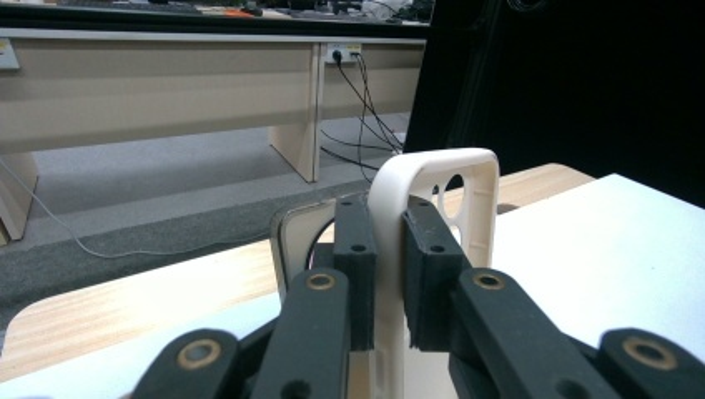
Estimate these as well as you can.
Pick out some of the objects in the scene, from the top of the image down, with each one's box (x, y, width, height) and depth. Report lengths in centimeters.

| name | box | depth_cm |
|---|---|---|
| black panel | [404, 0, 301, 206] | 108.6 |
| wooden office desk | [0, 27, 424, 217] | 118.9 |
| white power outlet | [324, 43, 38, 20] | 155.2 |
| wooden office desk | [0, 165, 592, 216] | 28.6 |

